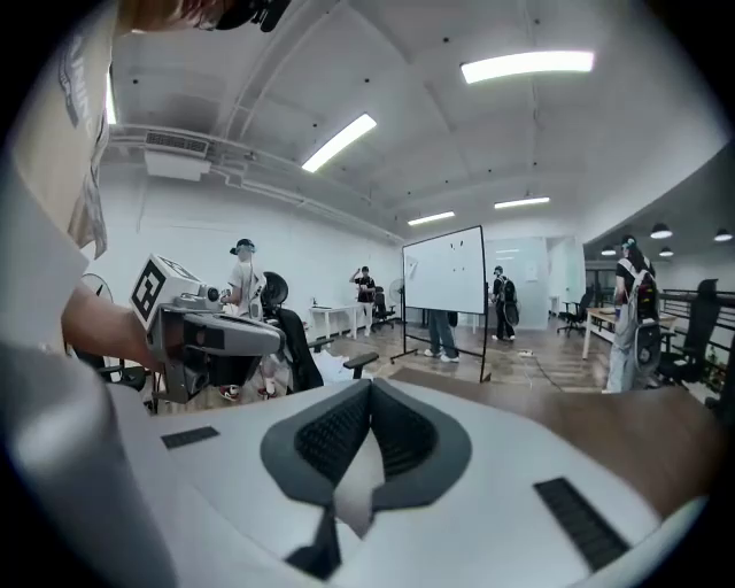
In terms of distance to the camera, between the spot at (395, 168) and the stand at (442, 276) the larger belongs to the spot at (395, 168).
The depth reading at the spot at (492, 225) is 394 cm.
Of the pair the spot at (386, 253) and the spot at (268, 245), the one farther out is the spot at (386, 253).
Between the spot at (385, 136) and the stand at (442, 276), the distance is 260 cm.
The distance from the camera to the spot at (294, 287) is 317 cm.
